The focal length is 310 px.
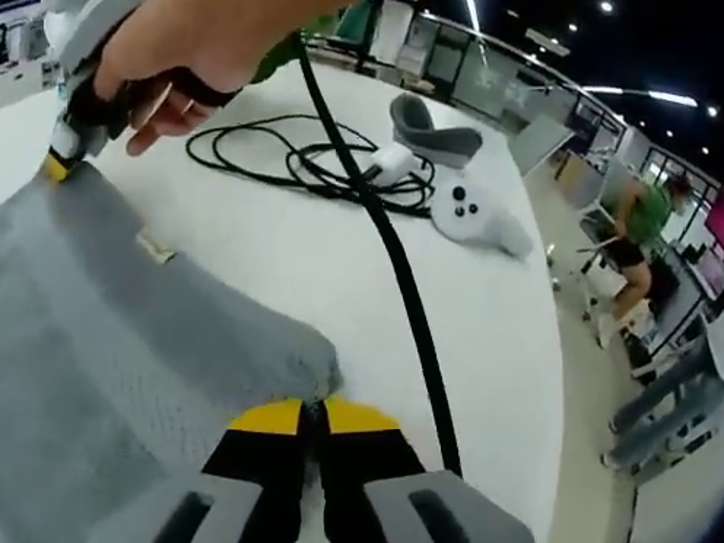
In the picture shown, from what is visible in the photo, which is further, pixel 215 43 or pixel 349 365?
pixel 349 365

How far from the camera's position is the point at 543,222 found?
292.7 centimetres

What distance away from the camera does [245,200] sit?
0.862 feet

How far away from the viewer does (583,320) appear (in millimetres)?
1922

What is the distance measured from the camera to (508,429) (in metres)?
0.173

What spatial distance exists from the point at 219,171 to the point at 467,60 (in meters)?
6.060

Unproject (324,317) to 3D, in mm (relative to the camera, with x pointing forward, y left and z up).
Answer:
(198, 24, -30)

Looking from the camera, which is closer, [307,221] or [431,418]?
[431,418]

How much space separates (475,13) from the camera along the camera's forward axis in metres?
3.823

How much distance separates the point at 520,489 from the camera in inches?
5.53

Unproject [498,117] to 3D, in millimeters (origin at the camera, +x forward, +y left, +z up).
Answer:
(5000, -2687, 2880)

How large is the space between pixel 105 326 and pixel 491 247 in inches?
14.41

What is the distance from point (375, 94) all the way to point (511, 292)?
83.4 cm

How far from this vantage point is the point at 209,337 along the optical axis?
0.134 meters

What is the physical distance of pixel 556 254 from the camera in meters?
2.484

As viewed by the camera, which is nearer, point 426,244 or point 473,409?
point 473,409

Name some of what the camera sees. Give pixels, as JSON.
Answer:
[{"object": "grey towel", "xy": [44, 342]}, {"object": "black cable", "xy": [393, 251]}]

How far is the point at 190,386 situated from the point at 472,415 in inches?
6.45
